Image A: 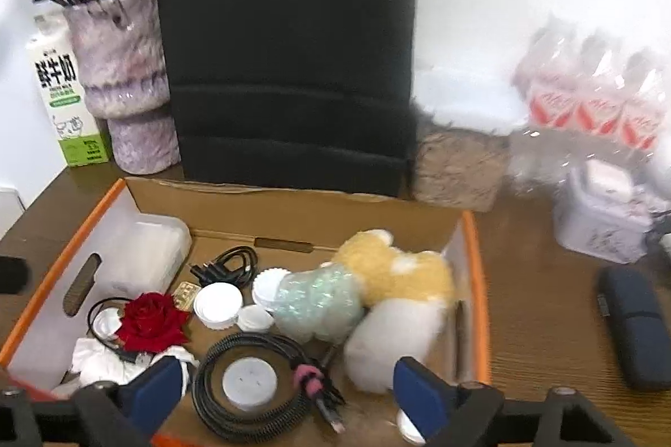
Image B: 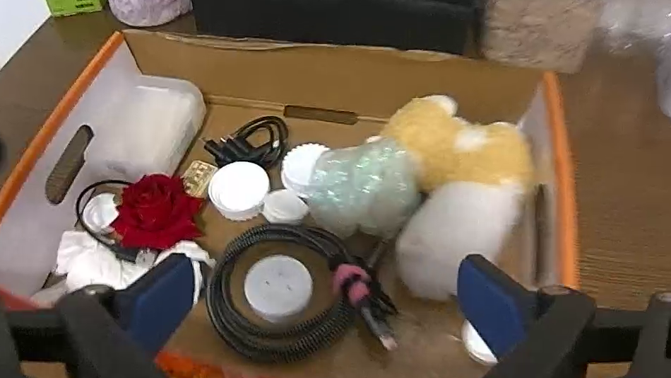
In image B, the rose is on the left.
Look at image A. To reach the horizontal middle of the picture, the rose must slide right.
